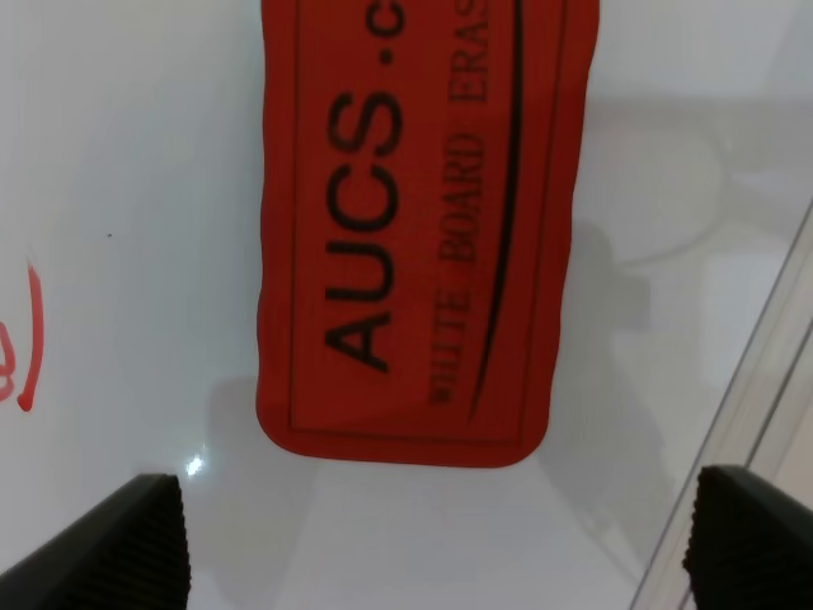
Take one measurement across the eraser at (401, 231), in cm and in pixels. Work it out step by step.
Real size: about 5.5 cm
Opposite edges: (261, 230), (570, 234)
Size in the image = sqrt((570 - 261)^2 + (234 - 230)^2) = 309 px
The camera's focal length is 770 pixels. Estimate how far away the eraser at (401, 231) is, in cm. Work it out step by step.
Depth = focal length * real size / size in the image = 770 * 5.5 / 309 = 13.7 cm
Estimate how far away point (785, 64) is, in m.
0.149
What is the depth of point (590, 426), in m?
0.170
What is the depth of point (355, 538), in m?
0.180
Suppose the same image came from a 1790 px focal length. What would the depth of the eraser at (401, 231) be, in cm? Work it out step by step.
Depth = focal length * real size / size in the image = 1790 * 5.5 / 309 = 31.9 cm
